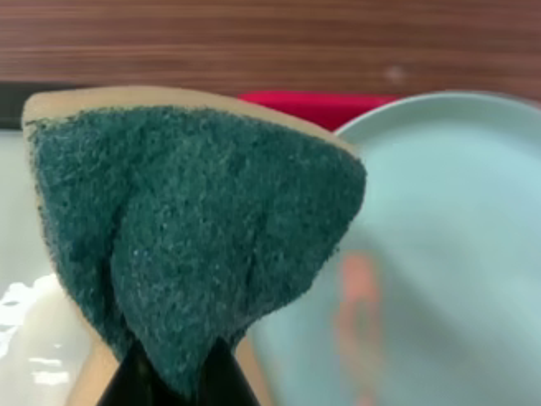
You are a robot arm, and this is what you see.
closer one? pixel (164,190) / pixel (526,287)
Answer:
pixel (164,190)
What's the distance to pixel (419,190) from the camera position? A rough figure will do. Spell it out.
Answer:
twenty-four centimetres
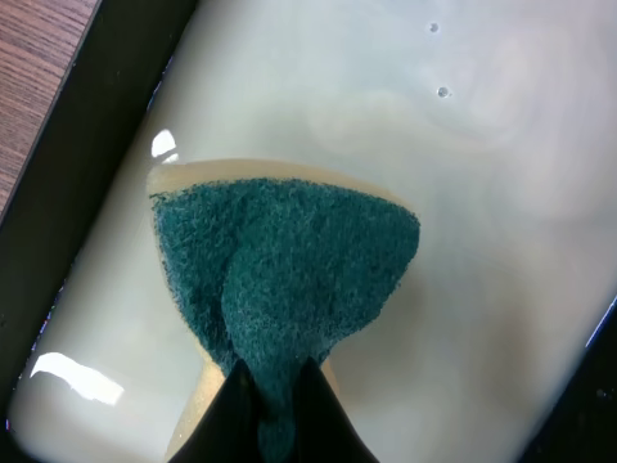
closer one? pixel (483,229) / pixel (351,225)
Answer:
pixel (351,225)
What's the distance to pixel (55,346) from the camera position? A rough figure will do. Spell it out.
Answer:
fourteen centimetres
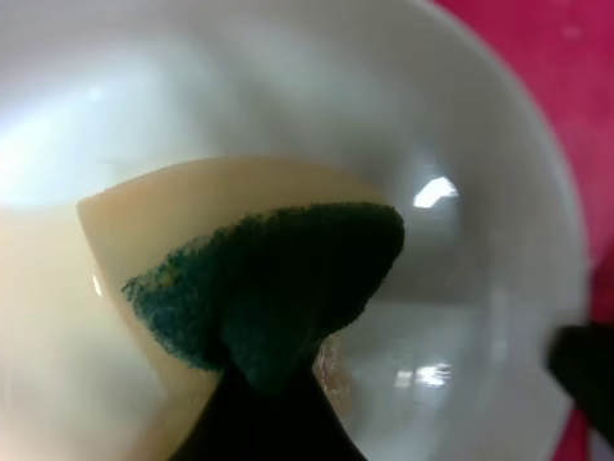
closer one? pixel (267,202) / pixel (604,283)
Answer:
pixel (267,202)
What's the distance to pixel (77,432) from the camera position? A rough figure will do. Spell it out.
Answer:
nine centimetres
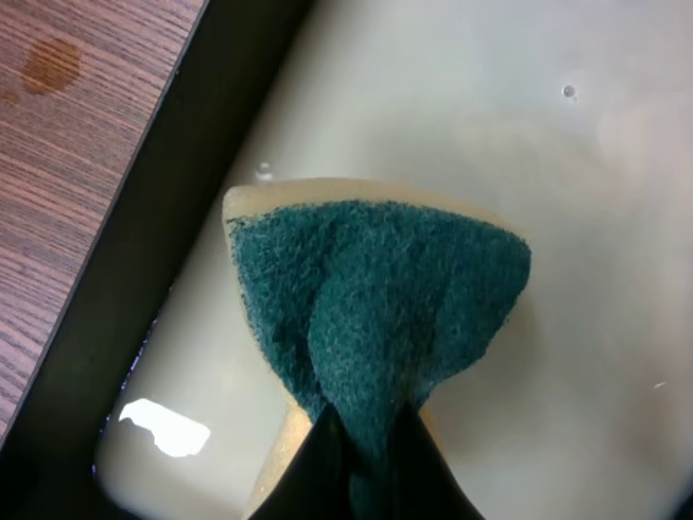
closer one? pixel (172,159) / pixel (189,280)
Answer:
pixel (172,159)
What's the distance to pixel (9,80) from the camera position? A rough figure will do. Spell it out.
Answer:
fifteen centimetres
